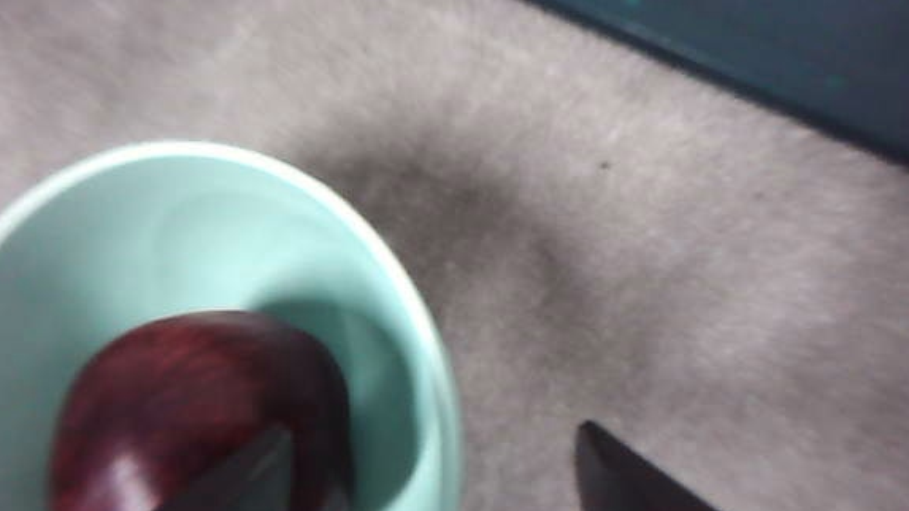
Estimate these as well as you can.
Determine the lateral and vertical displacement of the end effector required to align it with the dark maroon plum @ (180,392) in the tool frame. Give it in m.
left 0.048 m and up 0.003 m
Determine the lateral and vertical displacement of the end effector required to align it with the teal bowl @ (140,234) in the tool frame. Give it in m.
left 0.067 m and up 0.022 m
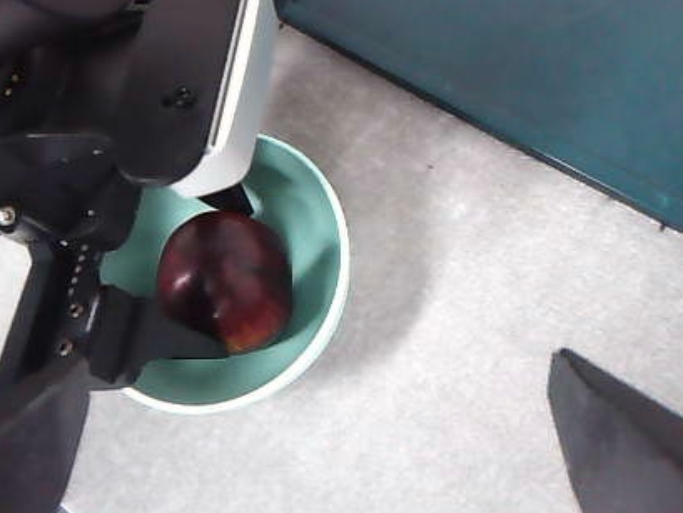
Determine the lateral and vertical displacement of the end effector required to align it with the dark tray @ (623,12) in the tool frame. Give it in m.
right 0.143 m and up 0.023 m
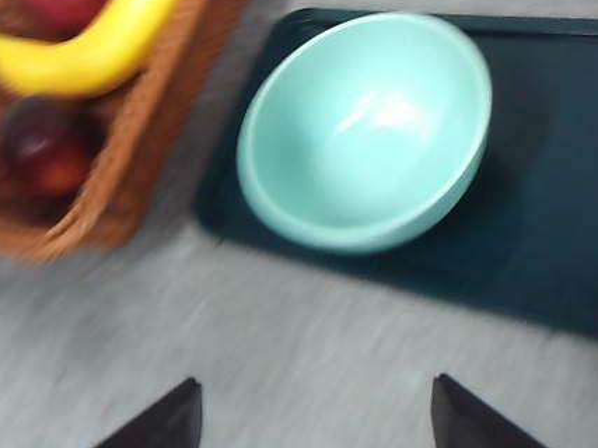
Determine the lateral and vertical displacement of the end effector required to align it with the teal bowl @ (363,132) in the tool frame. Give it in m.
right 0.027 m and up 0.004 m
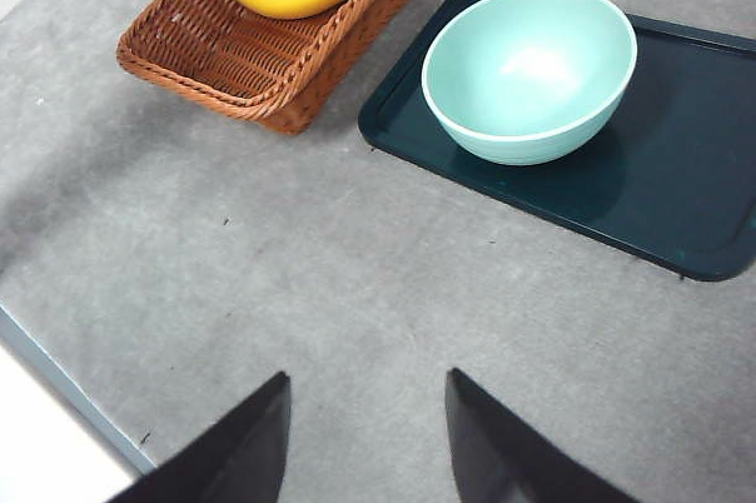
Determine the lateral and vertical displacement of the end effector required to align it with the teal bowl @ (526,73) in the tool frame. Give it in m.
right 0.108 m and up 0.047 m
